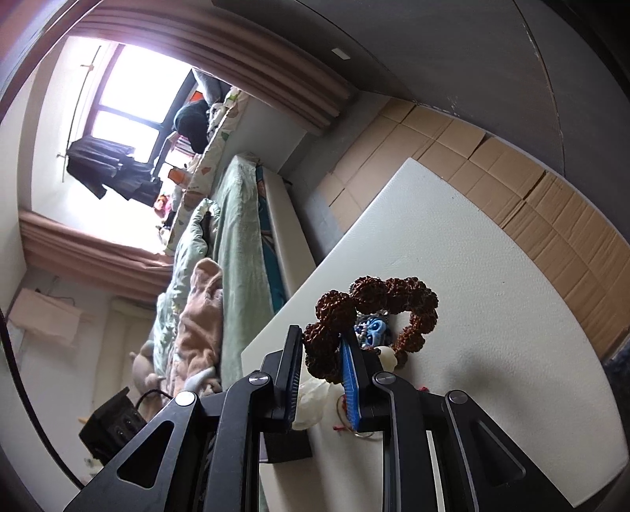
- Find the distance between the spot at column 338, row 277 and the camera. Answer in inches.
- Roughly 11.1 inches
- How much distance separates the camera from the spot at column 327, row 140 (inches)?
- Roughly 55.2 inches
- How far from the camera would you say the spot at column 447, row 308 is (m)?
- Roughly 0.167 meters
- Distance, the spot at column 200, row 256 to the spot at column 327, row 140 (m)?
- Roughly 1.093 meters
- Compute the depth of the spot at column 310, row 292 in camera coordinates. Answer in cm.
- Roughly 32.0 centimeters
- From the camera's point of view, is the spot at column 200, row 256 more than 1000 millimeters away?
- No
